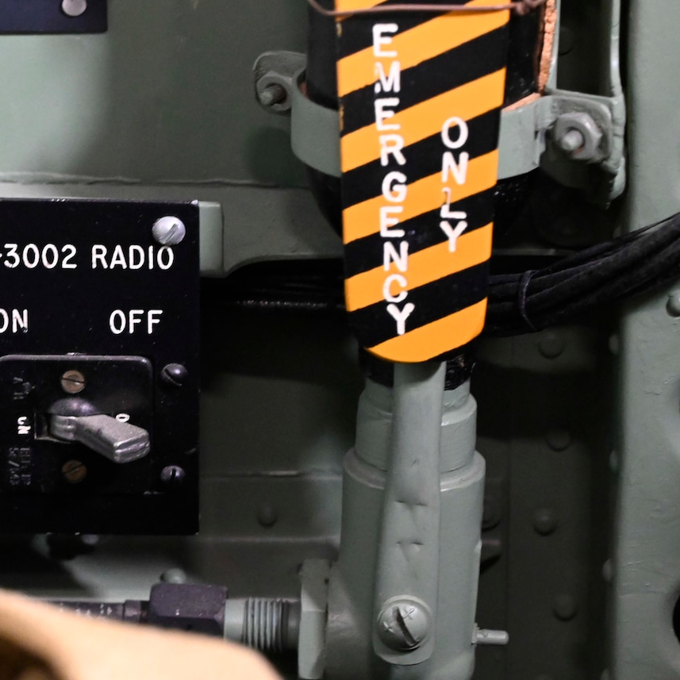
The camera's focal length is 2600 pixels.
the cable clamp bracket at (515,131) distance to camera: 492 mm
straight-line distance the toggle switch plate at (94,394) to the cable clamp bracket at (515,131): 102 mm
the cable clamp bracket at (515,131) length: 71 mm
